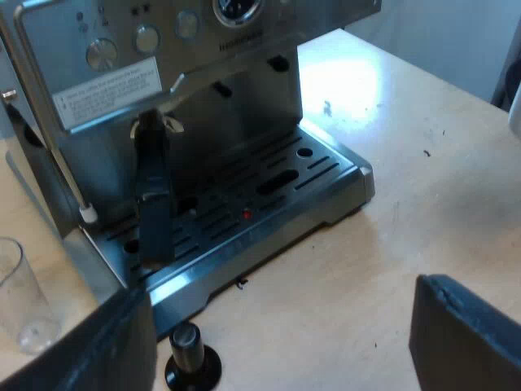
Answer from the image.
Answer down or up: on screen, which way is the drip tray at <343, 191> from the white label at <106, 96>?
down
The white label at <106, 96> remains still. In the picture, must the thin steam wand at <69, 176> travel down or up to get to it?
up
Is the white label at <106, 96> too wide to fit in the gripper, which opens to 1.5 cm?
Yes.
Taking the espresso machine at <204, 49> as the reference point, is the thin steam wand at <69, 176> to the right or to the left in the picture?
left
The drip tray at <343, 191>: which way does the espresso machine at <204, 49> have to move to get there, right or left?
right
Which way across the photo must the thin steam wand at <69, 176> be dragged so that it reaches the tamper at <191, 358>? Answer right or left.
right
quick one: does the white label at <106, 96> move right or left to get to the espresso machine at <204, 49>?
right
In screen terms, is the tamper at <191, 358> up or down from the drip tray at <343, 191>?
down
